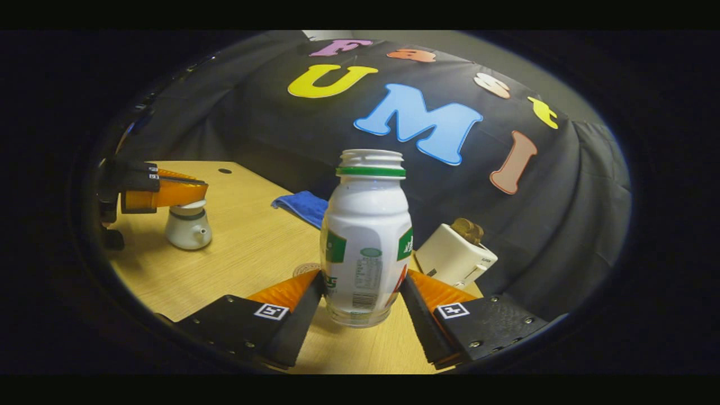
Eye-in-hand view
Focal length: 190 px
* **the surface at (462, 143) or the surface at (446, 294) farther away:** The surface at (462, 143).
* **the surface at (433, 268) depth estimate:** 401 mm.
* **viewer distance to the surface at (313, 170):** 619 mm.
* **measured depth of the surface at (381, 182):** 99 mm.
